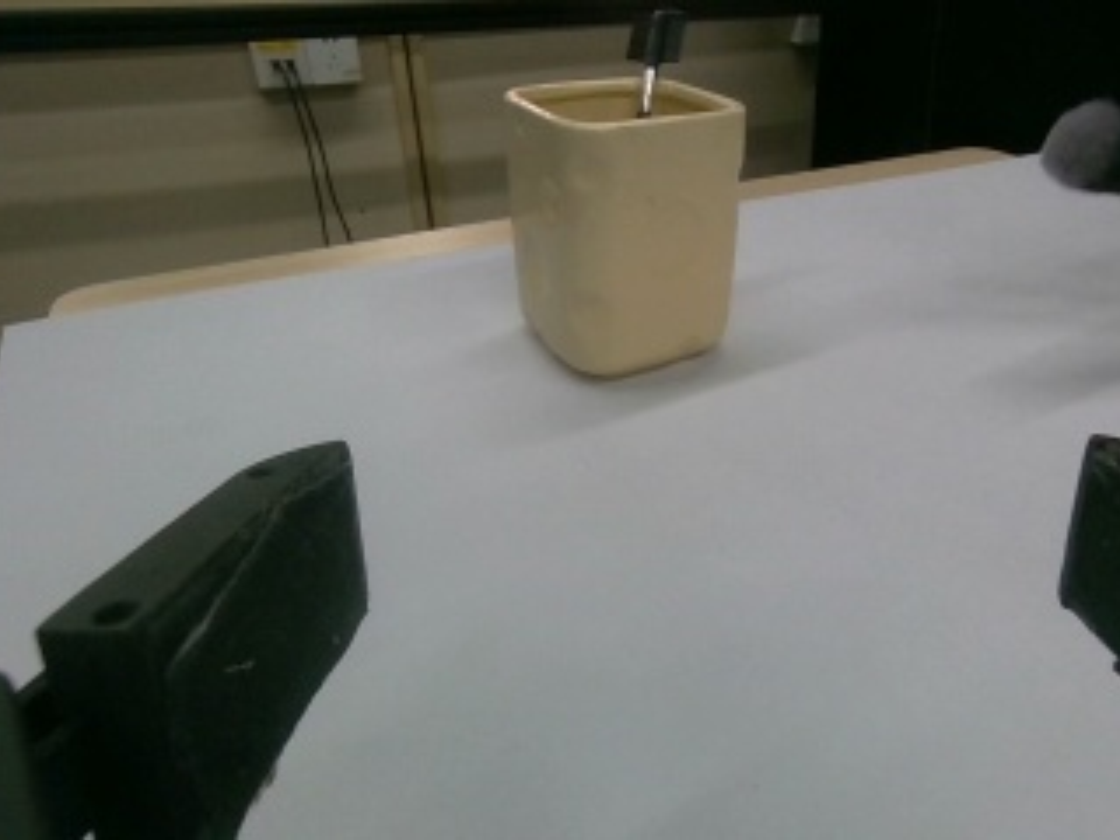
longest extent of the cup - 5.3 in.
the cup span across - 3.7 in.
